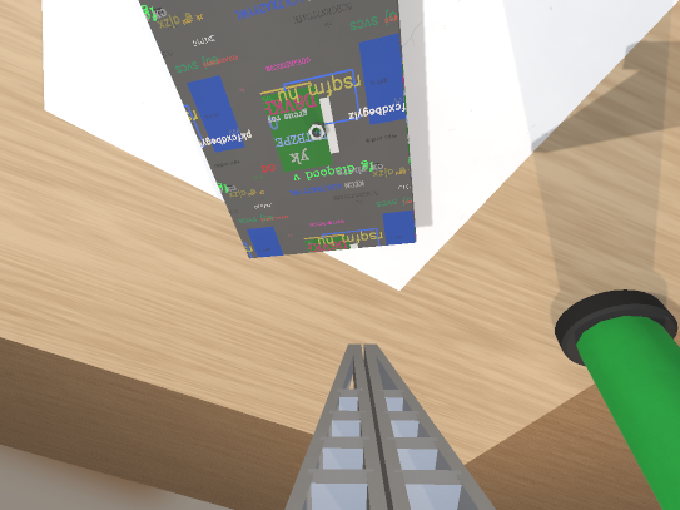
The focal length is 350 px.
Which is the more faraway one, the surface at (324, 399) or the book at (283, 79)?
The surface at (324, 399) lies farther out.

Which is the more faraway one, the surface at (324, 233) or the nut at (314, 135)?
The surface at (324, 233) lies farther out.

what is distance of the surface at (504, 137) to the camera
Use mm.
I'd say 250 millimeters.

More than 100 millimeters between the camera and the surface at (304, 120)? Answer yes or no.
yes

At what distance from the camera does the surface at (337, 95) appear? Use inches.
It's 8.6 inches away.

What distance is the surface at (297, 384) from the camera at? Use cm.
About 46.7 centimeters from the camera.

